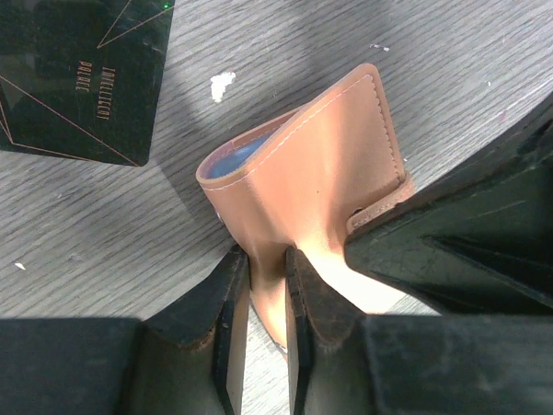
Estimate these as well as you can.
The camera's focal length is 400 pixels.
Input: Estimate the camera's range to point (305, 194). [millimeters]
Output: 134 millimeters.
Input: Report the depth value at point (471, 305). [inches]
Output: 4.7 inches.
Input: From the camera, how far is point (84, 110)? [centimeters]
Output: 11.2 centimeters.
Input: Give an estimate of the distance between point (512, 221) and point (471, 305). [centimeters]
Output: 3.4 centimeters.
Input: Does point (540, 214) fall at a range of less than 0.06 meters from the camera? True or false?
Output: False.
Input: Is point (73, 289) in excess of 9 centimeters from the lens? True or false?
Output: True.
